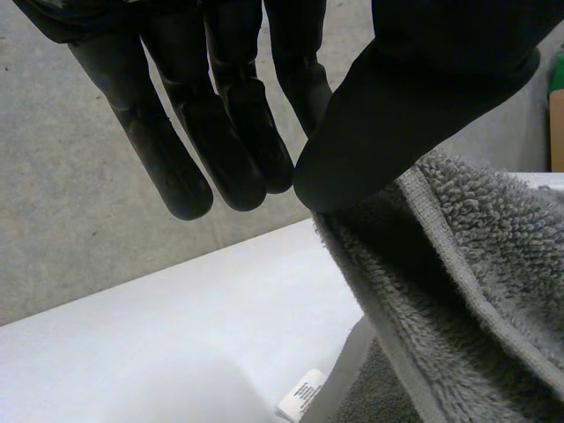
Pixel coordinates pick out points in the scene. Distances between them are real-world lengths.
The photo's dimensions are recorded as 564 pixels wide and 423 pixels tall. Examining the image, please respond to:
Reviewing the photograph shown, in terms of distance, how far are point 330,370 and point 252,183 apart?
8.13 inches

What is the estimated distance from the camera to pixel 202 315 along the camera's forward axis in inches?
16.35

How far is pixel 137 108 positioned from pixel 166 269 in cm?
56.8

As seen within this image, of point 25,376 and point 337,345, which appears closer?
point 337,345

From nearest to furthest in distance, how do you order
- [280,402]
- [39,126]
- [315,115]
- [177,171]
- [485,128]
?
[177,171] → [315,115] → [280,402] → [39,126] → [485,128]

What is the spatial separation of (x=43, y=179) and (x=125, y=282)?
8.46 inches

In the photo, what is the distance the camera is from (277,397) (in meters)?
0.256

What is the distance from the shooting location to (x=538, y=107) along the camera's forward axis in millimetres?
1171

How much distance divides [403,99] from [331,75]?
0.762 meters

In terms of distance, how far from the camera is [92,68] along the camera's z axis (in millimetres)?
104

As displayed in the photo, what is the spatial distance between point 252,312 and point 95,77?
0.327m

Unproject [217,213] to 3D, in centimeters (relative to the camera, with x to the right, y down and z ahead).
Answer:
(-13.0, -0.1, 68.4)

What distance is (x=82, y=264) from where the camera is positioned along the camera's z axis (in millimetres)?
582

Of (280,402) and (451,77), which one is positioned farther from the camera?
(280,402)

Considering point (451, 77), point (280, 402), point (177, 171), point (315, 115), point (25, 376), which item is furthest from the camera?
point (25, 376)

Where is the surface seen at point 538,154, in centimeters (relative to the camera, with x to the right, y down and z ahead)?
(90.2, -21.2, 121.2)

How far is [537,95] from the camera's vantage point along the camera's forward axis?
1.158 m

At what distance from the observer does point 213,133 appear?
121 mm

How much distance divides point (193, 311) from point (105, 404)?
0.495 feet

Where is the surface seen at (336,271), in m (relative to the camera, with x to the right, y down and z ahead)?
(0.070, 0.075, 0.453)

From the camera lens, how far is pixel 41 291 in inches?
22.02

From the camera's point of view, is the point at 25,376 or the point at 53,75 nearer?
the point at 25,376

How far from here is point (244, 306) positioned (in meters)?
0.414
